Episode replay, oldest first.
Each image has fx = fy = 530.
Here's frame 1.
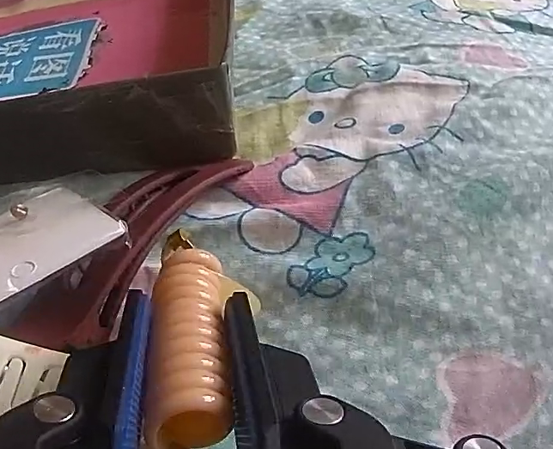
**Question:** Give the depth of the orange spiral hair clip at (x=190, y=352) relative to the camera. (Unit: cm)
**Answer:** 9.8

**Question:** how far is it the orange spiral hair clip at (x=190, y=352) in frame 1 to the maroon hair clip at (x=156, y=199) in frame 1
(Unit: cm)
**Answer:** 8.4

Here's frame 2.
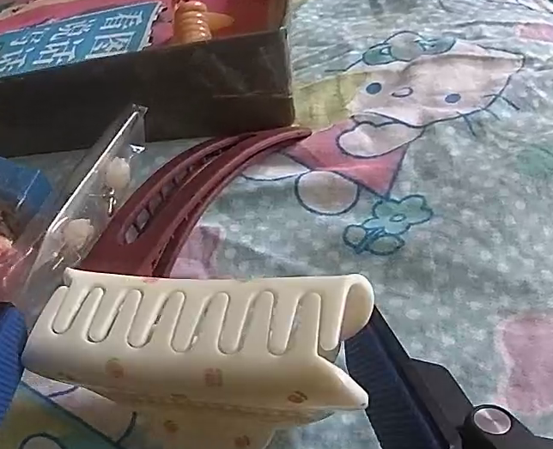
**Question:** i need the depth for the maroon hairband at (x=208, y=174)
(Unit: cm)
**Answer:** 16.1

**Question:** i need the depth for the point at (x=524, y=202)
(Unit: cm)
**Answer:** 15.6

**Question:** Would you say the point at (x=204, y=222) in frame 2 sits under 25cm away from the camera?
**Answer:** yep

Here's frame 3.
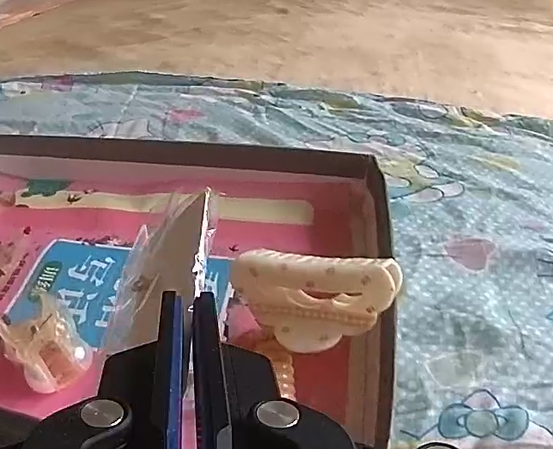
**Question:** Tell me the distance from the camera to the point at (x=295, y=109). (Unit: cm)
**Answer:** 48.5

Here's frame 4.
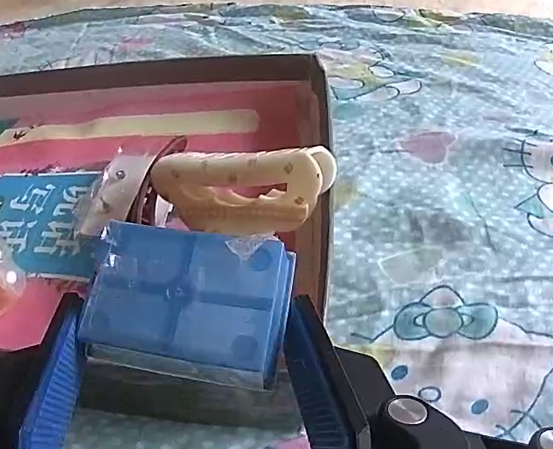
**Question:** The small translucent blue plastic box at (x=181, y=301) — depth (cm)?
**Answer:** 10.3

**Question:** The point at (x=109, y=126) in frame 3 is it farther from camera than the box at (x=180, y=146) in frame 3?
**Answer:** yep

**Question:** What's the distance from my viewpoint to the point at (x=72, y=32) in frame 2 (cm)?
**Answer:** 28.7

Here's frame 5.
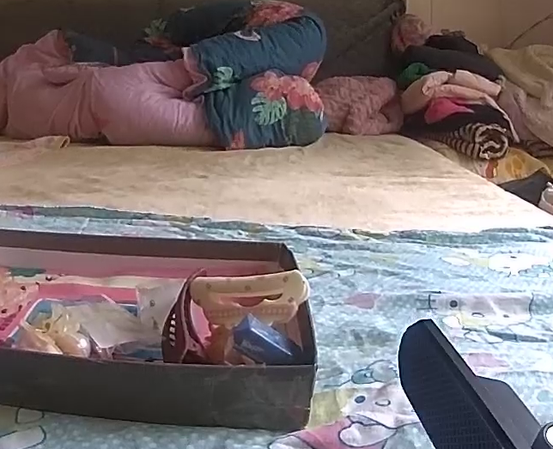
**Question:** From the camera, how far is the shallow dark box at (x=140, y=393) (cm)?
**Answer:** 26.0

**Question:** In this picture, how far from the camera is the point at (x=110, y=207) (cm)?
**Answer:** 69.9

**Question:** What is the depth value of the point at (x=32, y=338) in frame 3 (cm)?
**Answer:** 22.0

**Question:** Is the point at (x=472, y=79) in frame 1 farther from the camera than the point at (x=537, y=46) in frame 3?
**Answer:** nope

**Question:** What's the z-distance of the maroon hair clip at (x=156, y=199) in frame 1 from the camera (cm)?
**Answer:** 17.2

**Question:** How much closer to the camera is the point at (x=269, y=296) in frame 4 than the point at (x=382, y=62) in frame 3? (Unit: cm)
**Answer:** 50.0

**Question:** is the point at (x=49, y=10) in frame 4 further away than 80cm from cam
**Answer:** nope

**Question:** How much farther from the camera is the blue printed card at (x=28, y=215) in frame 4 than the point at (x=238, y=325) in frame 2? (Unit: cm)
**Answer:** 17.2

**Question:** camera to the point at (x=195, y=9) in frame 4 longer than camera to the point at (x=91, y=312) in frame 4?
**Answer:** yep

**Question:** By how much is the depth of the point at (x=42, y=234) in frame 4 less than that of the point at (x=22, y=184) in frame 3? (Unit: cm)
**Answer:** 11.9

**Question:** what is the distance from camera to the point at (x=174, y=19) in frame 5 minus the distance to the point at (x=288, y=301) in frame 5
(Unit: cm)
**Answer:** 141.1

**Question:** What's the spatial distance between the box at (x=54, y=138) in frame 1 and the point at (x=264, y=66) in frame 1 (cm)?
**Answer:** 10.9

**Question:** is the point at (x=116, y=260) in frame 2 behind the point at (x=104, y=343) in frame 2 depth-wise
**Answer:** yep

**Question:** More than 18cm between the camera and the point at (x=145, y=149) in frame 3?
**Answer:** yep

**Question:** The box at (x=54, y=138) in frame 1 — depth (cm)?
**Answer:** 18.0

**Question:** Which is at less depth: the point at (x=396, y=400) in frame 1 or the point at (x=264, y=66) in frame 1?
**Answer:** point at (x=396, y=400) in frame 1

